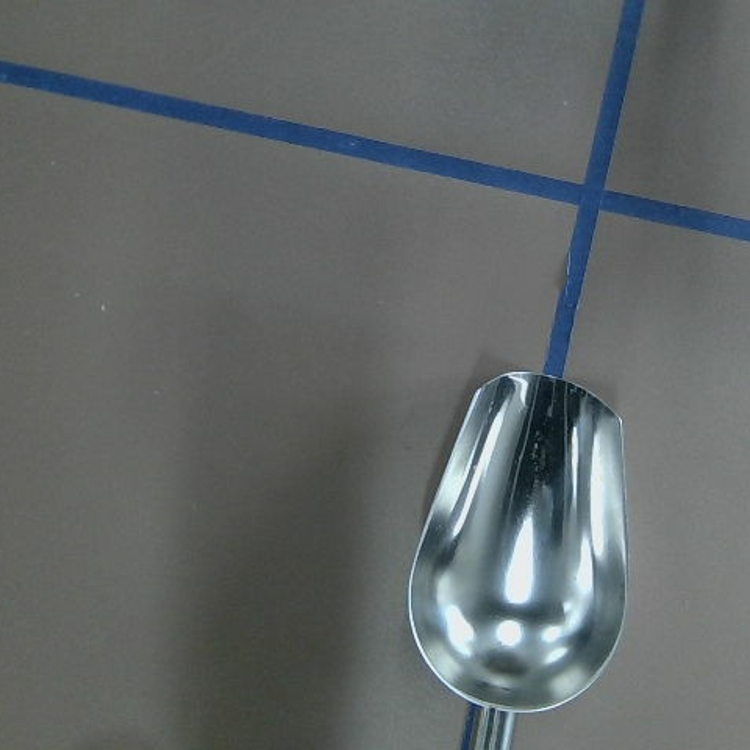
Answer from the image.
What would you say the width of the metal scoop seen at <519, 549> is? Report lengths in meters. Use a full sentence.

The real width of the metal scoop seen at <519, 549> is roughly 0.096 meters.

